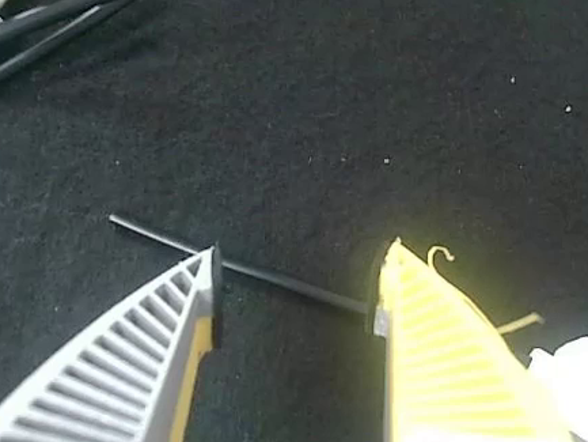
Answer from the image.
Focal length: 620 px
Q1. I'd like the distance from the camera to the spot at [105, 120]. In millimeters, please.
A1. 208

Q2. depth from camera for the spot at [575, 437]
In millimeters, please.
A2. 170

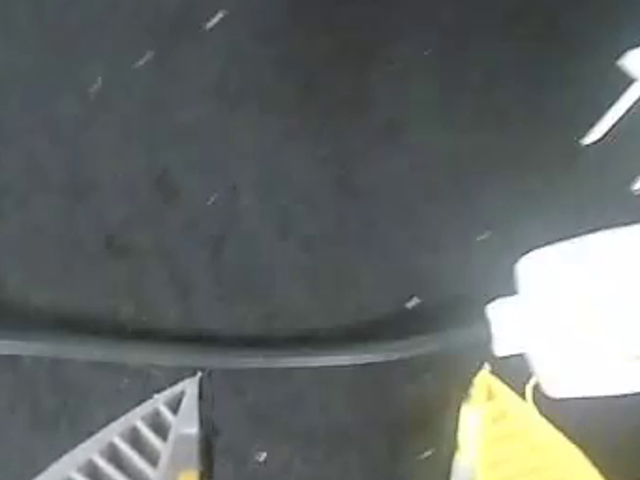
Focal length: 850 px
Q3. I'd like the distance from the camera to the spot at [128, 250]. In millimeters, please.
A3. 176

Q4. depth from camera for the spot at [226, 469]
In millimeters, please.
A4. 196

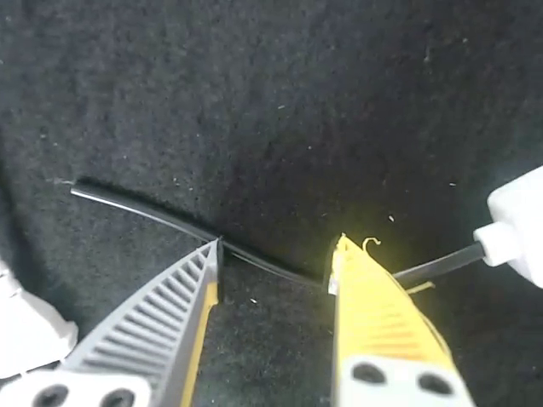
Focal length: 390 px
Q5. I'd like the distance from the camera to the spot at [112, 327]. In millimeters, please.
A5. 86

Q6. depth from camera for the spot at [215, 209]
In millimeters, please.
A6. 128

